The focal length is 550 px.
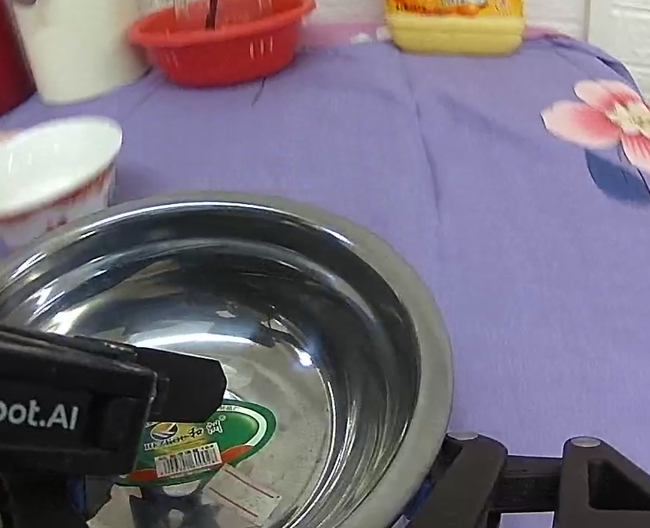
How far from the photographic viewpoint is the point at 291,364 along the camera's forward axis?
0.16m

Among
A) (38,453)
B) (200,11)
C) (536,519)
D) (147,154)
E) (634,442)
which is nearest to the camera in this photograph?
(38,453)

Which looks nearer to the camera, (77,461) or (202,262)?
(77,461)

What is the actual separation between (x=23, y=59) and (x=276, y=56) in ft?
1.01

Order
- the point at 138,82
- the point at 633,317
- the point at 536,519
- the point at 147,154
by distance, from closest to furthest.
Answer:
the point at 536,519, the point at 633,317, the point at 147,154, the point at 138,82

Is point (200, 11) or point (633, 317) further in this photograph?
point (200, 11)

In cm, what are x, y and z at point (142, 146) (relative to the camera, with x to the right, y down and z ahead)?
(-13.9, -9.1, 41.0)

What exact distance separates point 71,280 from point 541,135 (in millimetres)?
331

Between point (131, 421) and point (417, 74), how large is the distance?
1.489 ft

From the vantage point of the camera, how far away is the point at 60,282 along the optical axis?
0.16m

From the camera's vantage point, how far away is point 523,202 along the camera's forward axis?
0.31 meters

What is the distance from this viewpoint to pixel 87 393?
0.274 feet

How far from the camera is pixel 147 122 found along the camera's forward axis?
0.44 metres

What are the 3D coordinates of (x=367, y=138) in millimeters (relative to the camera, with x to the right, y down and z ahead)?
(31, -87, 385)

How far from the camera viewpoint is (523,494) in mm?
82

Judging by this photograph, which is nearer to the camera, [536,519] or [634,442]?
[536,519]

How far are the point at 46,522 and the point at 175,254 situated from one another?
110 mm

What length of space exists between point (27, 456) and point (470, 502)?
69mm

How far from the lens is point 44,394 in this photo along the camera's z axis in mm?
81

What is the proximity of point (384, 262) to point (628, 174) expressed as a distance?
0.26 m

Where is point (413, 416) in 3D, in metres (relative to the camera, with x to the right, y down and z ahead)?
(0.018, 0.030, 0.107)

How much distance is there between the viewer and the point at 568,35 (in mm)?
602

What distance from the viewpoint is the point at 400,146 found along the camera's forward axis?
0.37m
